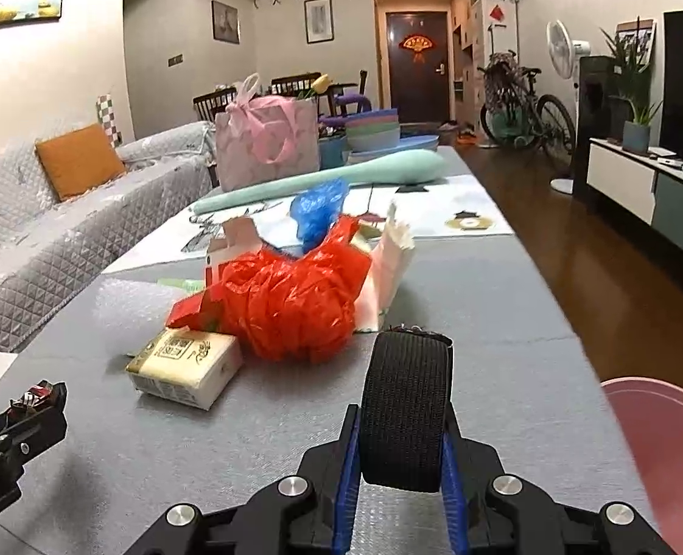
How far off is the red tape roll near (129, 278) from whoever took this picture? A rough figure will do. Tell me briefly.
I can't answer that: there isn't a red tape roll in the photo.

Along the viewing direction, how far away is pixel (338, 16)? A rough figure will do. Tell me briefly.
Along the camera's viewing axis, pixel (338, 16) is 162 inches out.

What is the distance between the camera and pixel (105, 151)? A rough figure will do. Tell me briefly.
Measured from the camera, pixel (105, 151) is 67 inches away.

